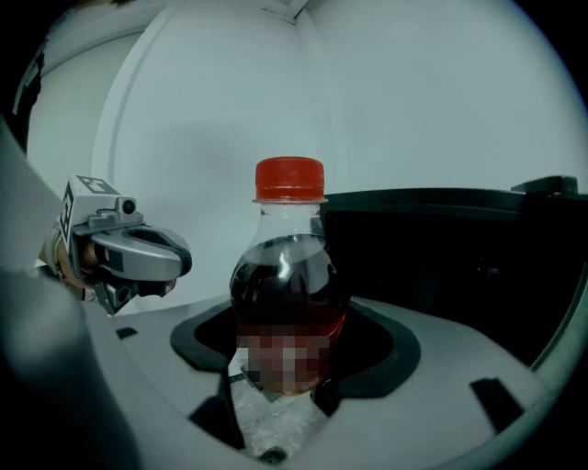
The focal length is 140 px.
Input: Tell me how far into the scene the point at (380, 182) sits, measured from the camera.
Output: 0.497m.
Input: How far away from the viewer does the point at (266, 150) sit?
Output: 0.538m.
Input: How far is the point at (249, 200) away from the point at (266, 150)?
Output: 0.233m.
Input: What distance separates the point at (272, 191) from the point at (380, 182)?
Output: 0.595m.
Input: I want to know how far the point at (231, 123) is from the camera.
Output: 0.450m.
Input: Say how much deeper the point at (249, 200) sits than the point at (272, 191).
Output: 0.472m.
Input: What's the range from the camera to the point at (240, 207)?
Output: 0.524m.
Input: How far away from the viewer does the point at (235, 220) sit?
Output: 0.522m.
